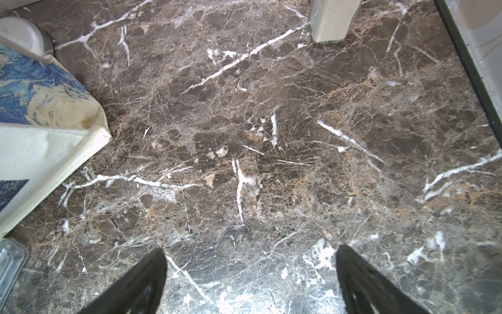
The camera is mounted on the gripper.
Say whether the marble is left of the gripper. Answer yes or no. no
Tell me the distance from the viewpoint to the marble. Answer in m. 0.215 m
